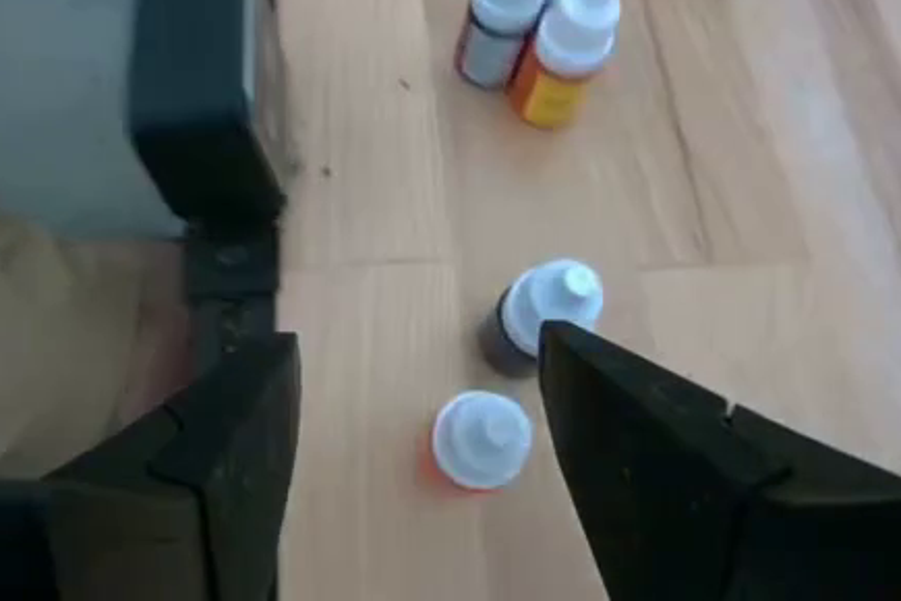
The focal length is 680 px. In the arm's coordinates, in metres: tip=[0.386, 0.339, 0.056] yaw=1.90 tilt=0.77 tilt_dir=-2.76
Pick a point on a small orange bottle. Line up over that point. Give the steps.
Small orange bottle: pixel (568, 52)
Going straight down, the gripper lands at: (413, 399)
Gap right in the picture ≈ 0.038 m
Gap up in the picture ≈ 0.078 m
Picture right, in the arm's axes = (cos(yaw), sin(yaw)) = (cos(1.90), sin(1.90)) = (-0.323, 0.946)
Picture up, in the arm's axes = (-sin(yaw), cos(yaw)) = (-0.946, -0.323)
Move = gap right × picture right + gap up × picture up = 0.038 × (-0.323, 0.946) + 0.078 × (-0.946, -0.323) = (-0.086, 0.011) m
Goal = tip + move = (0.386, 0.339) + (-0.086, 0.011) = (0.300, 0.350) m
Length of the move = √((-0.086)² + 0.011²) = 0.087 m
Lined up to begin with (within 0.02 m)? 0.087 ≥ 0.02, so no
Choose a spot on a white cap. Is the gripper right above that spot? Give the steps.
White cap: pixel (485, 427)
Going straight down, the gripper lands at: (413, 399)
Gap right in the picture ≈ 0.011 m
Gap up in the picture ≈ -0.012 m
Picture right, in the arm's axes = (cos(yaw), sin(yaw)) = (cos(1.90), sin(1.90)) = (-0.323, 0.946)
Picture up, in the arm's axes = (-sin(yaw), cos(yaw)) = (-0.946, -0.323)
Move = gap right × picture right + gap up × picture up = 0.011 × (-0.323, 0.946) + (-0.012) × (-0.946, -0.323) = (0.008, 0.014) m
Goal = tip + move = (0.386, 0.339) + (0.008, 0.014) = (0.394, 0.353) m
Length of the move = √(0.008² + 0.014²) = 0.016 m
Lined up (within 0.02 m)? 0.016 < 0.02, so yes
